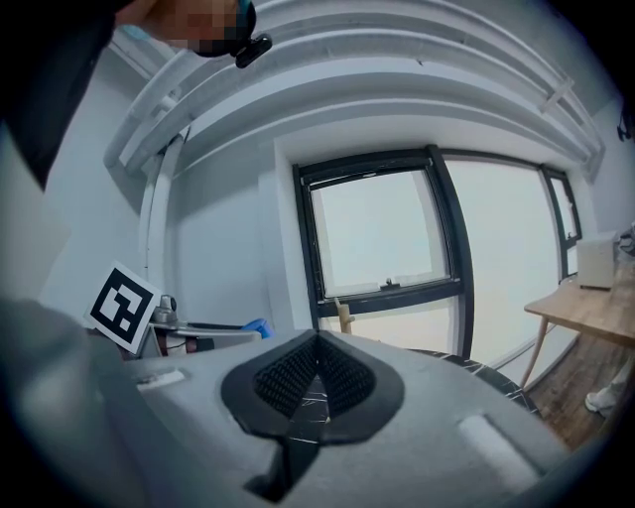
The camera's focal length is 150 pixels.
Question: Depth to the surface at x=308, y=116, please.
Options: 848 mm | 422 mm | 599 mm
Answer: 599 mm

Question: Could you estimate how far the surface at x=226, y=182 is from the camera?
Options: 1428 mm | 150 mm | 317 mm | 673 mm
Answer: 673 mm

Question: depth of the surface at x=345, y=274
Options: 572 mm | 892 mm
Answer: 892 mm

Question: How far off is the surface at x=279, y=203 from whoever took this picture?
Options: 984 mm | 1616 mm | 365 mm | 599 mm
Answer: 599 mm

